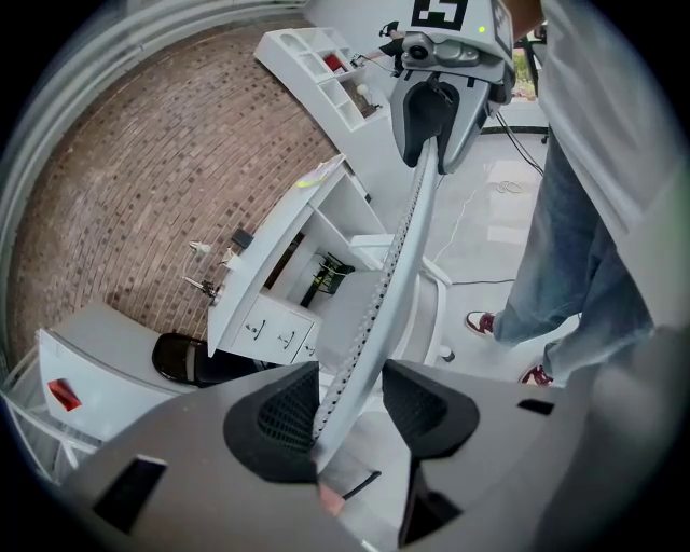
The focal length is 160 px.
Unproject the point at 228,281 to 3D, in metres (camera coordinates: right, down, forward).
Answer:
(-0.752, 0.027, 0.884)

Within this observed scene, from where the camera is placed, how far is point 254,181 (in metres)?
1.01

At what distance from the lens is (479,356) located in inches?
24.16

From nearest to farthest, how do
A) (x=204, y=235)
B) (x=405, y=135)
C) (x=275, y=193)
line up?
(x=405, y=135) → (x=204, y=235) → (x=275, y=193)

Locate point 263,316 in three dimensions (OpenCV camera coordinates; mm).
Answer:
(-416, 192, 738)

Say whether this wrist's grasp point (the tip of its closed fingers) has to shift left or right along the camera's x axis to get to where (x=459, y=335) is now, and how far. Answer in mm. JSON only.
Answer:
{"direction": "right", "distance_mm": 565}

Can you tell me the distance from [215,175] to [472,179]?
2006 mm

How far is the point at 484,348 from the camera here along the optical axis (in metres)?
0.61

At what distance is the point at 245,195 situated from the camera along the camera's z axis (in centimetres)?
99.4

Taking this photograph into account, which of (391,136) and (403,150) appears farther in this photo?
(391,136)

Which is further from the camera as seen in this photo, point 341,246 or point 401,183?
point 401,183

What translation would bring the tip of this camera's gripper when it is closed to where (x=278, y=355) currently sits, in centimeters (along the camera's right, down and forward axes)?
(-39.9, 38.4, 71.4)

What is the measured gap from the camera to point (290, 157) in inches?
44.91

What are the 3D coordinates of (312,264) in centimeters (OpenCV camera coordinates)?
(-32.1, -11.5, 142.1)

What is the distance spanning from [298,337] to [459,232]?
1.25 metres

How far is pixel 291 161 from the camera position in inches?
45.46

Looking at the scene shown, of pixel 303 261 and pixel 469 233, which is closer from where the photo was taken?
pixel 469 233

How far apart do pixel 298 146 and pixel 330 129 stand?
1.129 ft

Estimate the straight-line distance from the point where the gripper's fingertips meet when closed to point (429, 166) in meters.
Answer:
0.16

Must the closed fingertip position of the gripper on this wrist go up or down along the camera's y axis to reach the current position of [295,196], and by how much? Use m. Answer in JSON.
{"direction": "up", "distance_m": 0.535}

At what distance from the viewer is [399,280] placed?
0.327ft

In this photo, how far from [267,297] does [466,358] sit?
1032 mm

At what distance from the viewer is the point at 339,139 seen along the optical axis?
125.4cm

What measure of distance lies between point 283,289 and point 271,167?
38.37 inches

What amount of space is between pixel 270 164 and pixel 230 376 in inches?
58.76

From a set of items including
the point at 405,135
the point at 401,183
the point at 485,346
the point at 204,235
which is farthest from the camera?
the point at 401,183

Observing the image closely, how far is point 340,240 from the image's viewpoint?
102.9cm
